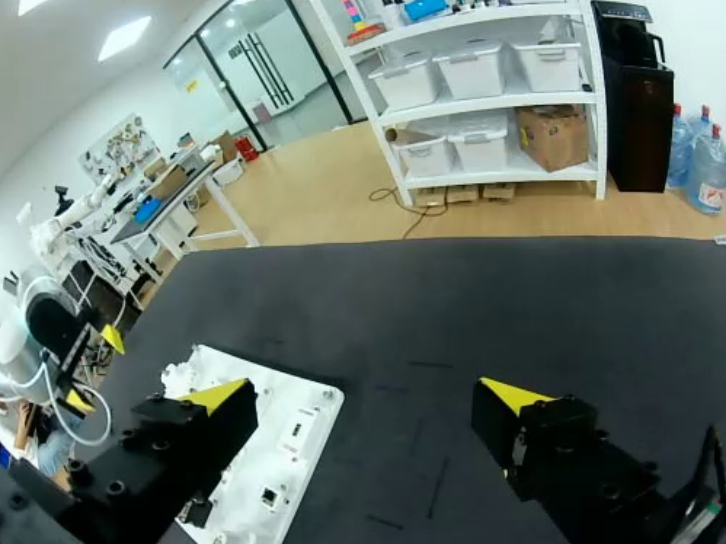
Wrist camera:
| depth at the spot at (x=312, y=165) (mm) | 2780 |
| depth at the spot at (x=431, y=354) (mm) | 295 |
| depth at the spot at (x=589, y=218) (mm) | 1099 |
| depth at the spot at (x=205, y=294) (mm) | 573 |
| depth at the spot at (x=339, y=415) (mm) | 289 |
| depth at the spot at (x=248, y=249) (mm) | 619 |
